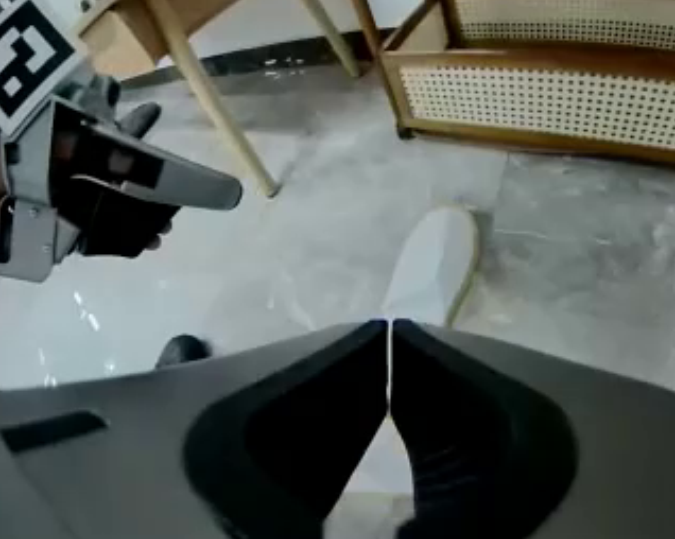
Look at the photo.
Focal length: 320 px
Of the spot at (x=580, y=124) and the spot at (x=332, y=296), nearest the camera position is the spot at (x=580, y=124).
Along the camera's viewing axis, the spot at (x=448, y=115) is 43.3 cm out.
From the viewpoint of this photo, the spot at (x=402, y=73) is 40.3 cm away.
Relative to the camera, the spot at (x=669, y=26) sits at a depth of 25.8 cm.
The spot at (x=444, y=209) has a depth from the camera of 44.1 cm.
